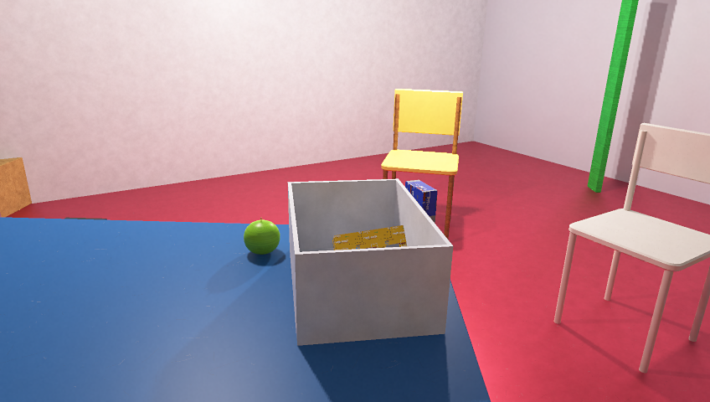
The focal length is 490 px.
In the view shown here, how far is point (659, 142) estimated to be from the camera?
205.0 cm

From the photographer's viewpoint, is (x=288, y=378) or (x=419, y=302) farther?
(x=419, y=302)

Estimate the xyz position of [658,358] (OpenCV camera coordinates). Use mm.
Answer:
(1204, 623, 1949)

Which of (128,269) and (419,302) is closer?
(419,302)

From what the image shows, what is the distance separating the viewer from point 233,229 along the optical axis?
129.4 centimetres

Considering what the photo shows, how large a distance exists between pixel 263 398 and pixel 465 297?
5.855 feet

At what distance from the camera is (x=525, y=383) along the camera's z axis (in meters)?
1.80

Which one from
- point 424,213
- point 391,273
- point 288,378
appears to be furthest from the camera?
point 424,213

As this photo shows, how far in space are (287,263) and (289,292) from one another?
0.429 ft

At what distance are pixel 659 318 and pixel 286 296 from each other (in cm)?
149.7

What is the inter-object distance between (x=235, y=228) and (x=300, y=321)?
1.806 feet

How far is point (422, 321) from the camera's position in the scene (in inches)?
33.55

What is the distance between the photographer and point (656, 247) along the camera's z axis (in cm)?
183.5

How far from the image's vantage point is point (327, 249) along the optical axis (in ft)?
3.88

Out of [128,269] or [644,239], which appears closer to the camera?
[128,269]

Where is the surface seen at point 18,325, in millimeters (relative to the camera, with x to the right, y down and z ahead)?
(-596, 220, 869)

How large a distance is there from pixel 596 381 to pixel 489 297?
63.4 centimetres

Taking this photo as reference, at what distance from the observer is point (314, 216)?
1.16 m

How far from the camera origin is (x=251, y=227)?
3.692 ft

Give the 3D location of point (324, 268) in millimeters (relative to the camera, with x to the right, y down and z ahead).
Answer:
(-49, 108, 788)

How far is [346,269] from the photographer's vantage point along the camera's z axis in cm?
79.5

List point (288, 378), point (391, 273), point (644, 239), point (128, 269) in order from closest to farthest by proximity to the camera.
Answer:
1. point (288, 378)
2. point (391, 273)
3. point (128, 269)
4. point (644, 239)

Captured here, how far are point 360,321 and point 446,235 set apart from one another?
2.14m
